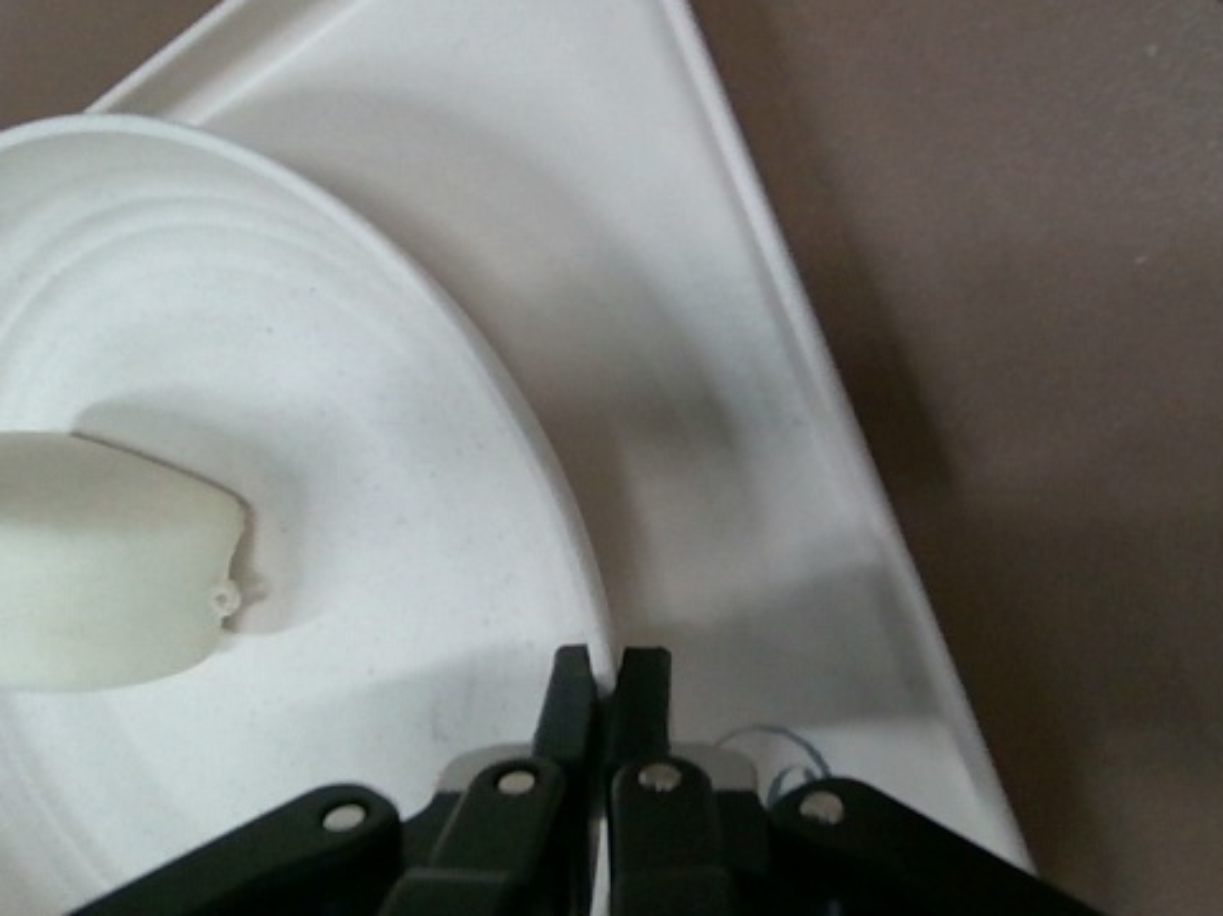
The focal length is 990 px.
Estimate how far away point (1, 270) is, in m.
0.187
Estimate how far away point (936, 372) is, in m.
0.154
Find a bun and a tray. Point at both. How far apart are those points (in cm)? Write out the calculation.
Bun: at (75, 558), depth ≈ 17.0 cm
Tray: at (697, 342), depth ≈ 16.9 cm
Difference across the image ≈ 11.5 cm
Depth difference = 17.0 − 16.9 = 0.1 cm
Distance = √(difference across the image² + depth difference²) = √(11.5² + 0.1²) = 11.5 cm
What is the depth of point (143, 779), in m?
0.209
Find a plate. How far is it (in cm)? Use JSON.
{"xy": [293, 367], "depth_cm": 18.4}
